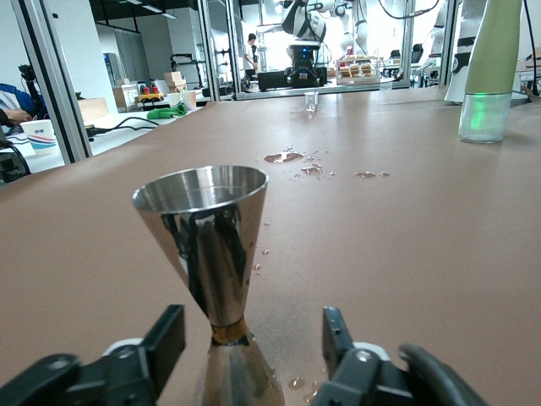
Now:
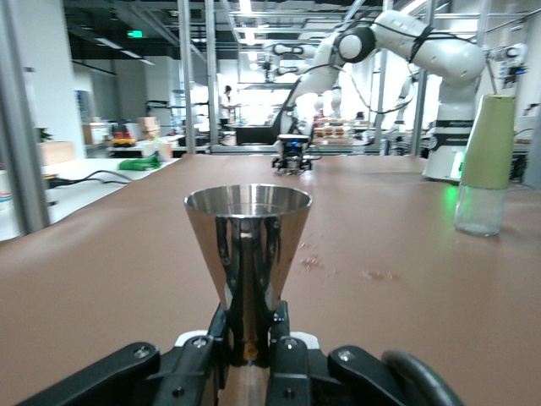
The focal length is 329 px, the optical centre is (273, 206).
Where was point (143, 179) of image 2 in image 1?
[169, 124]
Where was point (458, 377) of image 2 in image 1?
[415, 230]
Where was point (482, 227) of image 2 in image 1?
[485, 134]
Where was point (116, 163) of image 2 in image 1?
[145, 114]
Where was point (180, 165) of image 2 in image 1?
[204, 111]
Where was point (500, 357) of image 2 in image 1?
[458, 218]
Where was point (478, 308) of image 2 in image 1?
[455, 190]
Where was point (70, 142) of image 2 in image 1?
[103, 98]
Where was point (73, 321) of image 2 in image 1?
[111, 212]
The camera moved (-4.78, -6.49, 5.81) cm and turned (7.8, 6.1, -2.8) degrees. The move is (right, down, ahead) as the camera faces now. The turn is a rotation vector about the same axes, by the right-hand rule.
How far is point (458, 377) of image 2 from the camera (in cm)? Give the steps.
In image 1: (415, 230)
Lens distortion: small
Without the rotation = (415, 230) rotated by (-7.8, -6.1, 2.8) degrees = (375, 280)
Shift in y = 280 − 377 = -97 px
Pixels from centre = 280 − 206 = 74 px
Depth = (focal length × move down − pixels from centre × move ahead) / shift = (329 × (-6.49) − 74 × 5.81) / (-97) = (-2135.21 − 429.94) / (-97) = -2565.15 / (-97) = 26.4 cm
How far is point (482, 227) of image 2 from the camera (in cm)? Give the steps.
In image 1: (485, 134)
Lens distortion: small
Without the rotation = (485, 134) rotated by (-7.8, -6.1, 2.8) degrees = (437, 191)
Shift in x = 437 − 482 = -45 px
Pixels from centre = 437 − 273 = 164 px
Depth = (focal length × move right − pixels from centre × move ahead) / shift = (329 × (-4.78) − 164 × 5.81) / (-45) = (-1572.62 − 952.84) / (-45) = -2525.46 / (-45) = 56.1 cm
